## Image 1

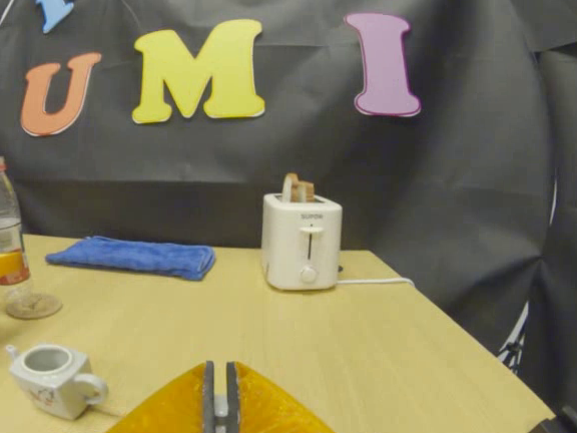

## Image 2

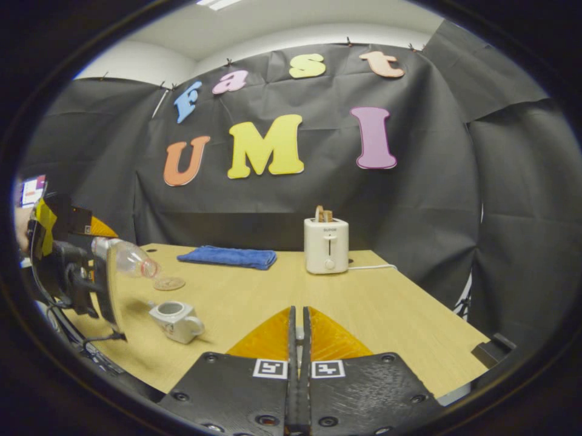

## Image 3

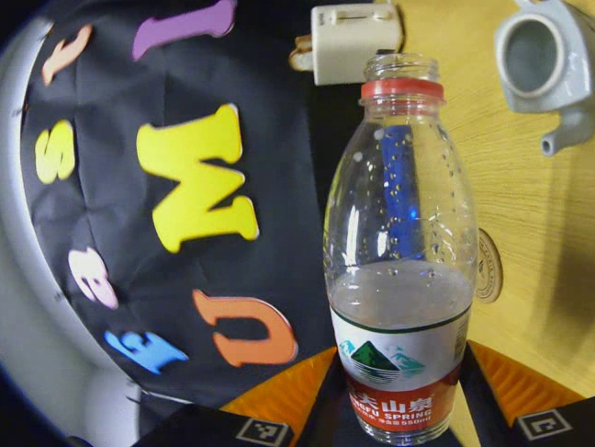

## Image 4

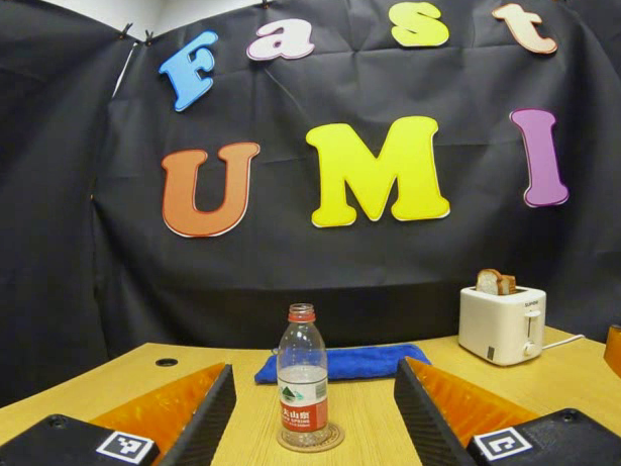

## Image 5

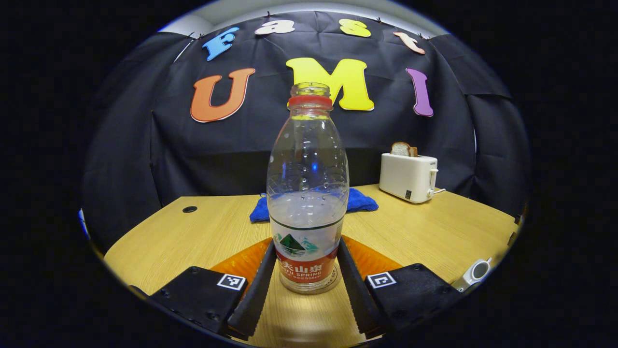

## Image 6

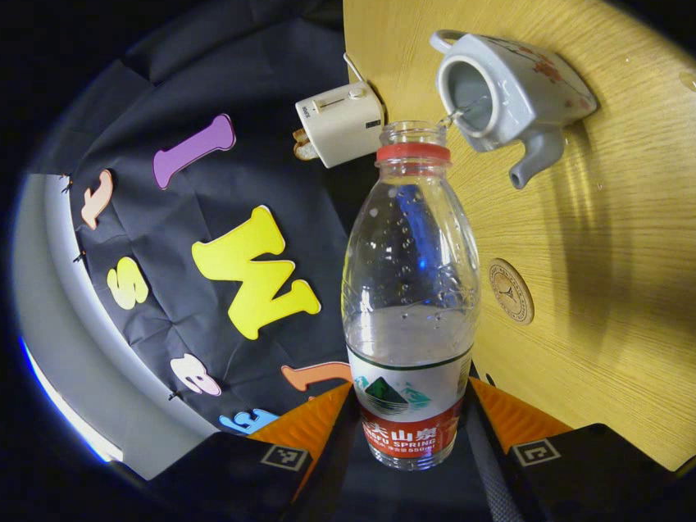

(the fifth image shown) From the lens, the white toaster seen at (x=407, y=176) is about 38 cm away.
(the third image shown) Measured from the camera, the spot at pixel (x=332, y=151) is 59 cm away.
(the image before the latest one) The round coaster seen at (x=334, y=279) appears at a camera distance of 14 cm.
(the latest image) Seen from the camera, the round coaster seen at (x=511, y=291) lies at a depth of 32 cm.
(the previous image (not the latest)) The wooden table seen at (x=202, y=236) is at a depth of 24 cm.
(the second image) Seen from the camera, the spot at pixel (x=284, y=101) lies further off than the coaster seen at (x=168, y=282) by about 35 cm.
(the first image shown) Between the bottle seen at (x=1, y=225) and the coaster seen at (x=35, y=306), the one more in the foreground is the bottle.
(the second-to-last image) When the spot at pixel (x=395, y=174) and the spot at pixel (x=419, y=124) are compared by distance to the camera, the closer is the spot at pixel (x=395, y=174).
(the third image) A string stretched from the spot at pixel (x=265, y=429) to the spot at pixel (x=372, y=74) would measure 14 cm.
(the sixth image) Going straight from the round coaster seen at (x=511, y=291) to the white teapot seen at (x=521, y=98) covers 33 cm.
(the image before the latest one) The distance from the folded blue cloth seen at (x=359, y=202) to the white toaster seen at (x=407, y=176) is 18 cm.
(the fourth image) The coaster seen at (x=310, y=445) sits 31 cm from the camera.
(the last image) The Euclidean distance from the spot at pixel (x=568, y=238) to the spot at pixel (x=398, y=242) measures 18 cm.
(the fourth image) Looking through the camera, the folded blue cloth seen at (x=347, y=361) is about 57 cm away.
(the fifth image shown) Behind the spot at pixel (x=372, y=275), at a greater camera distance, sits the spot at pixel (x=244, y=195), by 47 cm.
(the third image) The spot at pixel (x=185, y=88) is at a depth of 61 cm.
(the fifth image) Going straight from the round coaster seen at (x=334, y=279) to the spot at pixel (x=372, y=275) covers 10 cm.
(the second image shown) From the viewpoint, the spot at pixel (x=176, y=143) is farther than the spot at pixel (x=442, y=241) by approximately 36 cm.
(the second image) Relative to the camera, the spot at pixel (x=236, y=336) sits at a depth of 24 cm.
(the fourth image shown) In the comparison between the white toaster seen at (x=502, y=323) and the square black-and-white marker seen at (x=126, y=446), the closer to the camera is the square black-and-white marker.
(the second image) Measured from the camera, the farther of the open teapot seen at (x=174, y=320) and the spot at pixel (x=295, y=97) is the spot at pixel (x=295, y=97).
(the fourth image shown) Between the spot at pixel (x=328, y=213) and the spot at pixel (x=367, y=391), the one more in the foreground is the spot at pixel (x=367, y=391).
